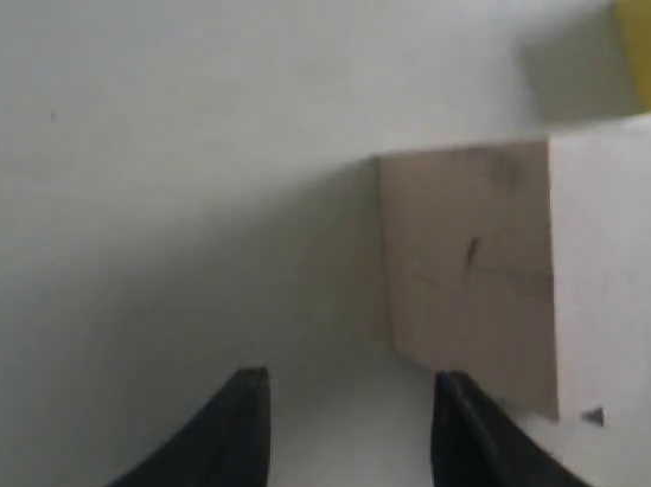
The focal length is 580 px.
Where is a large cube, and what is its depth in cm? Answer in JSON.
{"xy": [556, 263], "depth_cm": 14.8}
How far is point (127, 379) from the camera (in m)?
0.178
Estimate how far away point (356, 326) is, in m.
0.219
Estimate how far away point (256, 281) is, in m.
0.197
